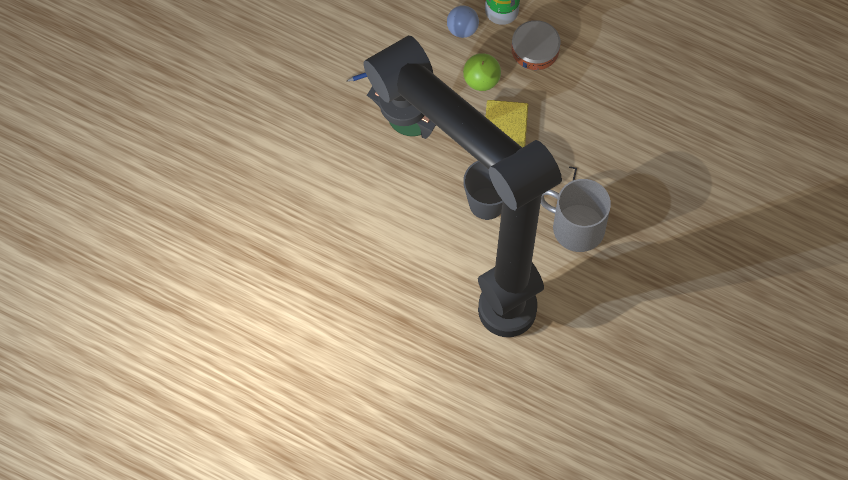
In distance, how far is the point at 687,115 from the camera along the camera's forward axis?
446.8 centimetres

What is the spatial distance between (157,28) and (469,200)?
0.656 m

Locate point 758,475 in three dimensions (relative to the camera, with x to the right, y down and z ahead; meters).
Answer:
(0.551, 0.388, 4.210)

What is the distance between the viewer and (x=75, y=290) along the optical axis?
4.316 m

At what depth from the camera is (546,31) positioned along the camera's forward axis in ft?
14.725

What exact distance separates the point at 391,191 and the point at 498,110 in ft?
0.768

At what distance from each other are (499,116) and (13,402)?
96.2 cm

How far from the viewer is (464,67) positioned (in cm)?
445.0

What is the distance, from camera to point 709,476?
420.8 centimetres

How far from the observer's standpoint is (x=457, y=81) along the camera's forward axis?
14.715 ft

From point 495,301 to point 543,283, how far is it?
0.084 metres

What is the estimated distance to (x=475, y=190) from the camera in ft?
14.412

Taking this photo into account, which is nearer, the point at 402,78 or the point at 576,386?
the point at 402,78

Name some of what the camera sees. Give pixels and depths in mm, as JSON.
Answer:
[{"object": "mug", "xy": [579, 214], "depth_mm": 4385}, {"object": "can", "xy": [535, 45], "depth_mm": 4477}]

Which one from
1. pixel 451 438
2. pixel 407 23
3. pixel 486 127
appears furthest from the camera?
pixel 407 23

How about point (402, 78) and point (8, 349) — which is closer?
point (402, 78)

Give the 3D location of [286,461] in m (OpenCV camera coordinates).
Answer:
(-0.226, 0.364, 4.204)

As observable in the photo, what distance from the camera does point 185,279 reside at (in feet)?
14.197
